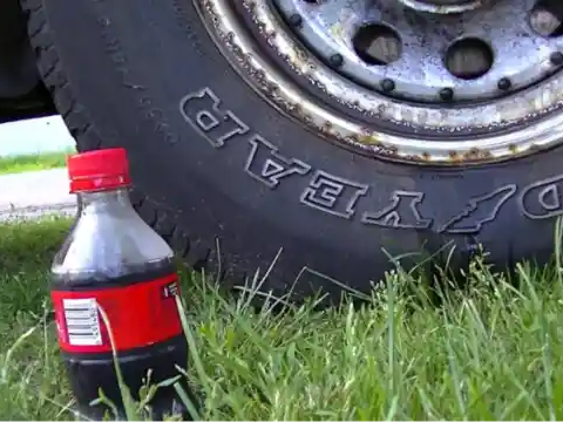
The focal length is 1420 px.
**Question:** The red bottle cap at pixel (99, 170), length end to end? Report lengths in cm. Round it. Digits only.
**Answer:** 3

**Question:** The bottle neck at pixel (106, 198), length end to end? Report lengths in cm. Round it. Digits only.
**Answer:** 3

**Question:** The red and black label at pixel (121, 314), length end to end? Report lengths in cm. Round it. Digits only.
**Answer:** 6

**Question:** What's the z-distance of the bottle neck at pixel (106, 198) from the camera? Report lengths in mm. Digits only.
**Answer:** 755

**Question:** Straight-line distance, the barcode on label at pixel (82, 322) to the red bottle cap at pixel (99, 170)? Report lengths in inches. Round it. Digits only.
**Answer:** 3

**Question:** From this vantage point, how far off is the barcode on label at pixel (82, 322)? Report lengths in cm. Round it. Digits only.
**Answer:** 71

